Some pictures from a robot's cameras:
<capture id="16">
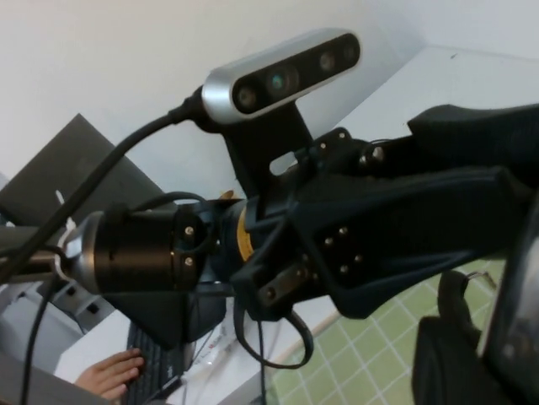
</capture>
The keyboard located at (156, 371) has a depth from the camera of 86.2 centimeters.
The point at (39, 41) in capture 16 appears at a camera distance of 103.7 centimeters.
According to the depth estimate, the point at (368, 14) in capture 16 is 111.5 centimeters from the camera.
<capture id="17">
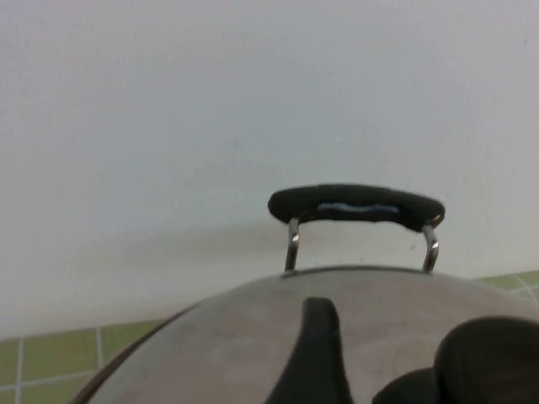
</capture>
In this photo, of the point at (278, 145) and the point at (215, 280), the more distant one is the point at (215, 280).
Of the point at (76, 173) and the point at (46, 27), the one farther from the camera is the point at (76, 173).
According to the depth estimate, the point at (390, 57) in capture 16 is 117.4 centimeters from the camera.
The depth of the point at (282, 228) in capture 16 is 20.8 centimeters.
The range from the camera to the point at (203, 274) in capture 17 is 36.4 centimeters.
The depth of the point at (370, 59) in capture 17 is 30.0 centimeters.
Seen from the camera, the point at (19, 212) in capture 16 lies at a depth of 103.9 centimeters.
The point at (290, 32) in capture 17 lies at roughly 28.3 centimeters from the camera.
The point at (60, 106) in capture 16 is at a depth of 110.4 centimeters.
